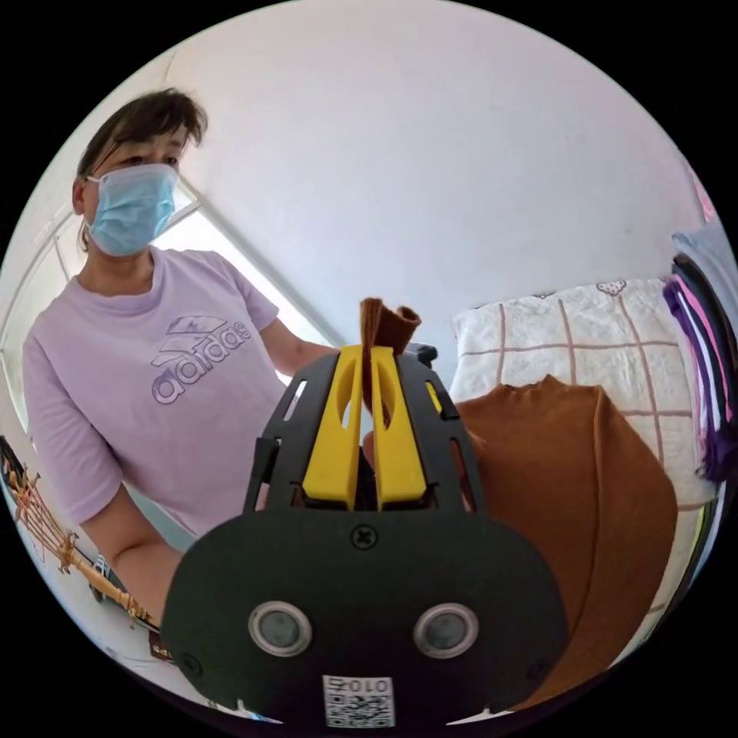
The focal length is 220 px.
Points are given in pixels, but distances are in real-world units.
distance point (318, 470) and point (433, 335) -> Point (318, 470) and point (433, 335) sit about 1039 millimeters from each other.
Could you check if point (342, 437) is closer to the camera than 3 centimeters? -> No
